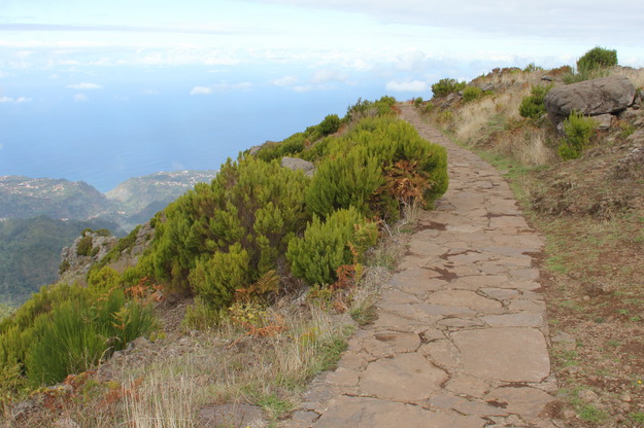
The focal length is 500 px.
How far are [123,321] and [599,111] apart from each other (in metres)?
9.47

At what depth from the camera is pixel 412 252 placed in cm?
561

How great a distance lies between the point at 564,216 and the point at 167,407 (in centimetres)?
563

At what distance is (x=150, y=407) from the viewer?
244 cm

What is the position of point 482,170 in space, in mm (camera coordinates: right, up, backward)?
(3253, 896, -10260)

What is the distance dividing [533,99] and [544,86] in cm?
113

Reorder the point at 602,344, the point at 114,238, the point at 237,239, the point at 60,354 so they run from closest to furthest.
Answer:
the point at 602,344
the point at 60,354
the point at 237,239
the point at 114,238

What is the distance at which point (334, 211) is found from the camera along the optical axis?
606 cm

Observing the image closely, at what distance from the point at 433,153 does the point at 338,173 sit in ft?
5.30

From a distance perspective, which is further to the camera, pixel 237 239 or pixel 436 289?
pixel 237 239

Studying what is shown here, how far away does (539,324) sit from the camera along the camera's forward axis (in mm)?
3780

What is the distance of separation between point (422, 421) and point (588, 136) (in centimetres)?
819

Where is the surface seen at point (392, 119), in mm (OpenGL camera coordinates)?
(1602, 2176, -11473)

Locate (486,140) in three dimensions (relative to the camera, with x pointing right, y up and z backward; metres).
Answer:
(4.20, 1.89, -12.89)

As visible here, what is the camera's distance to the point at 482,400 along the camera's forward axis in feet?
9.14

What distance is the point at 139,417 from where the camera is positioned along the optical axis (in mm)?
2244

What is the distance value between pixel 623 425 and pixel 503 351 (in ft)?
3.21

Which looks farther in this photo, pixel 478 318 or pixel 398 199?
pixel 398 199

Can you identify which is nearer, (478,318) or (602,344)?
(602,344)

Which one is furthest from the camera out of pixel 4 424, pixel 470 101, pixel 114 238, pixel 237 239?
pixel 114 238

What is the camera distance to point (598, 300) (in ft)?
13.2

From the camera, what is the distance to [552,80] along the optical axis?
16.1 meters

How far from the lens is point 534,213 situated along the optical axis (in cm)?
692
